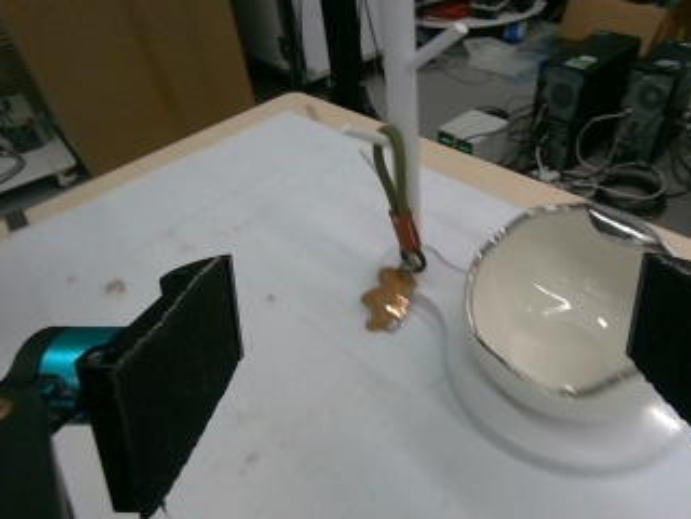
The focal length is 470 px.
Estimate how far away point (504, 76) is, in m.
2.305
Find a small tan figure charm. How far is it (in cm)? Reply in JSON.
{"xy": [385, 299], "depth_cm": 38.8}
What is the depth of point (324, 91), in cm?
224.5
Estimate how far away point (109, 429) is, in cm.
6.0
